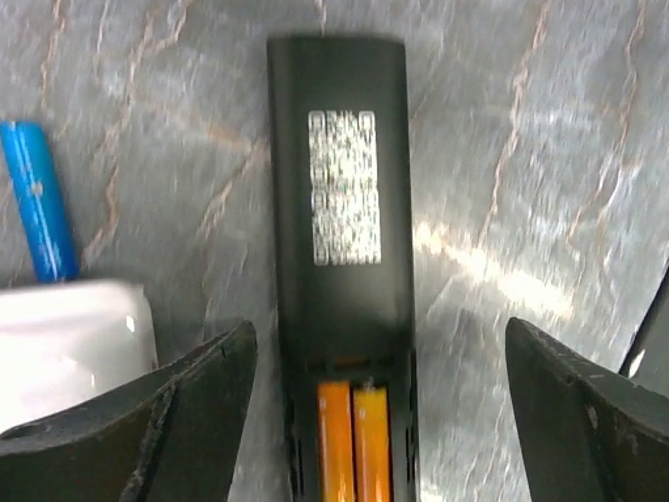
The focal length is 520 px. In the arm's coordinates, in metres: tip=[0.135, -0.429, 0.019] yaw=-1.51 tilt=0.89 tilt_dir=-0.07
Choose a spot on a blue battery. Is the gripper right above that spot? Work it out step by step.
Blue battery: pixel (33, 182)
Going straight down, the gripper lands at: (378, 337)
Offset right in the picture ≈ -0.092 m
Offset up in the picture ≈ 0.043 m
Picture right, in the arm's axes = (cos(yaw), sin(yaw)) = (cos(-1.51), sin(-1.51)) = (0.061, -0.998)
Picture up, in the arm's axes = (-sin(yaw), cos(yaw)) = (0.998, 0.061)
Move = offset right * picture right + offset up * picture up = -0.092 * (0.061, -0.998) + 0.043 * (0.998, 0.061) = (0.037, 0.094) m
Goal = tip + move = (0.135, -0.429) + (0.037, 0.094) = (0.172, -0.335) m
Length of the move = sqrt(0.037^2 + 0.094^2) = 0.101 m
Lined up (within 0.02 m)? 0.101 >= 0.02, so no
